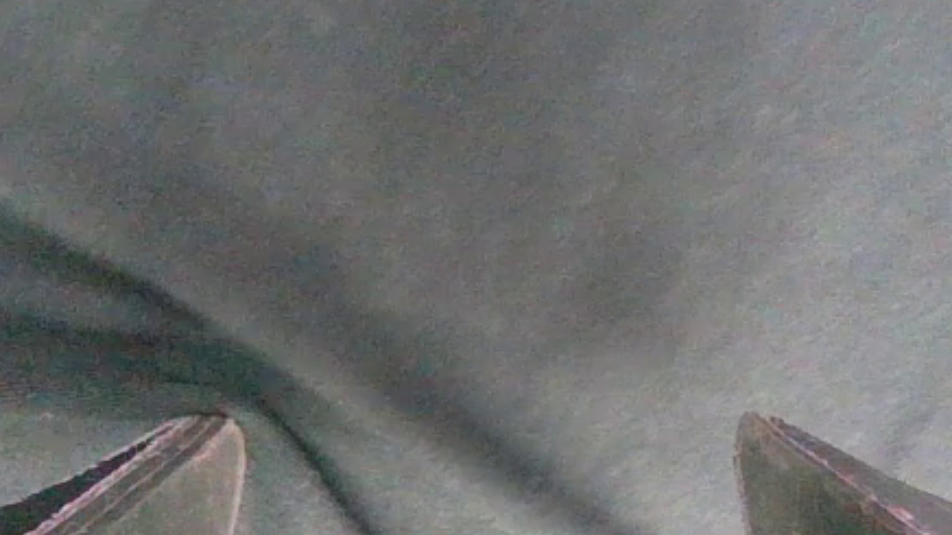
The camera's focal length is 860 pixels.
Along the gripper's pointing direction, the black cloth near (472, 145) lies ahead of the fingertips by 0.031 metres.
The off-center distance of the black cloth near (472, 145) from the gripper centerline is 0.002 metres to the left.
